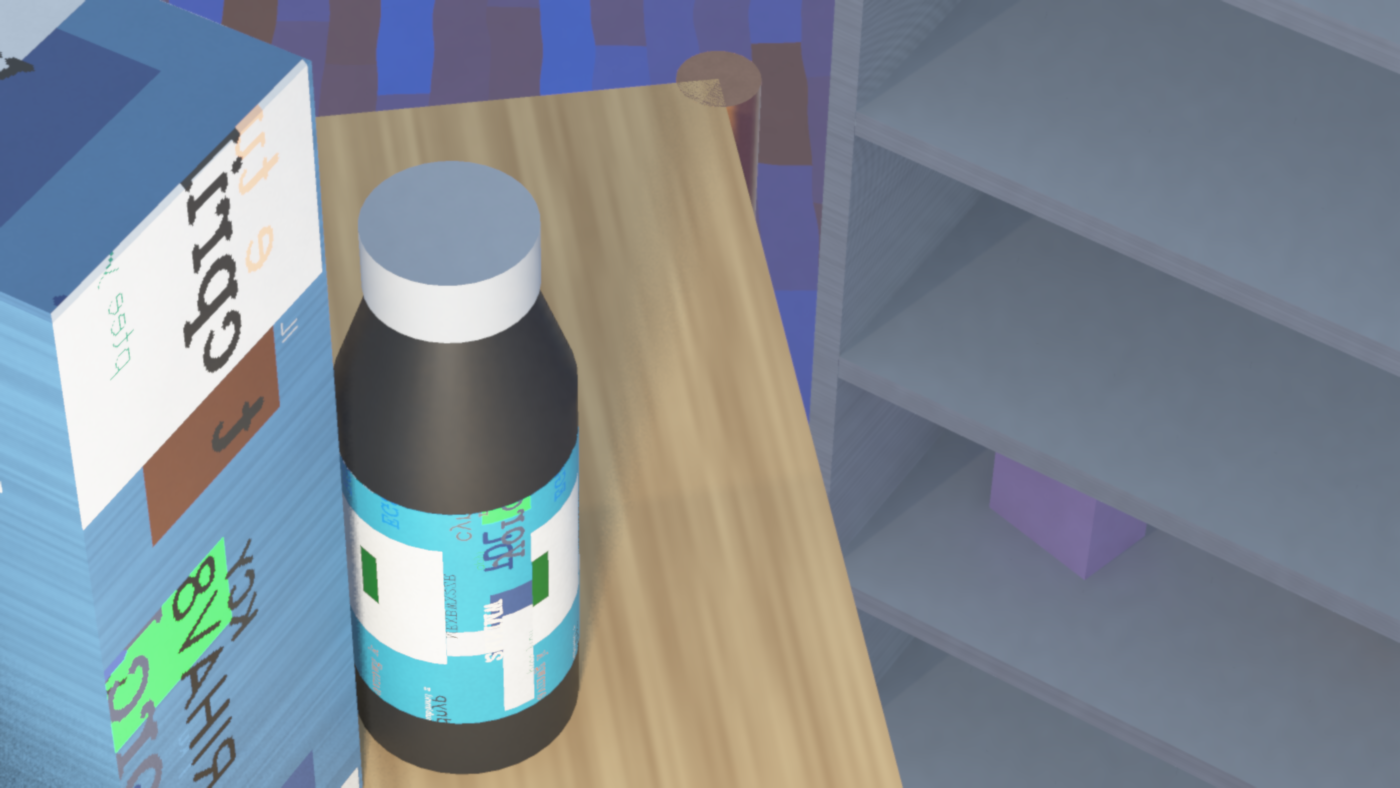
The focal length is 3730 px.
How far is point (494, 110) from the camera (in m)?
0.811
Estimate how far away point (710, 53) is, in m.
0.826
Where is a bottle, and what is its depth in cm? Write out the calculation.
Position in the image: (459, 475)
Endpoints: (341, 475), (578, 459)
Span in the image = √((578 - 341)² + (475 - 459)²) = 238 px
True span ≈ 4.1 cm
Distance = focal length · true span / span in the image = 3730 · 4.1 / 238 = 64.3 cm
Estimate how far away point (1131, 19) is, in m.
1.885
